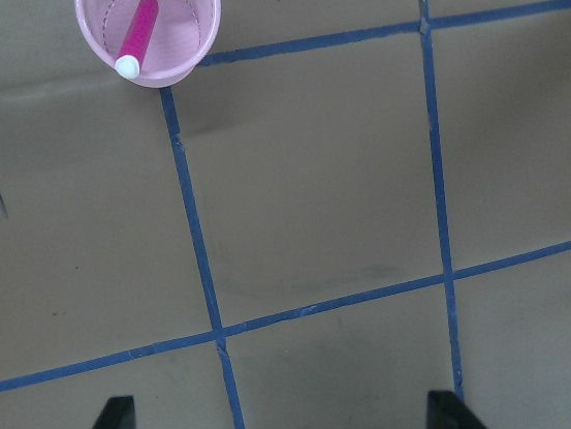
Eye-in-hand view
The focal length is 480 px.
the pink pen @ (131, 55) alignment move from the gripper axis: 8 cm to the left, then 15 cm up
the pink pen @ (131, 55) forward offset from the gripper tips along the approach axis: 15 cm
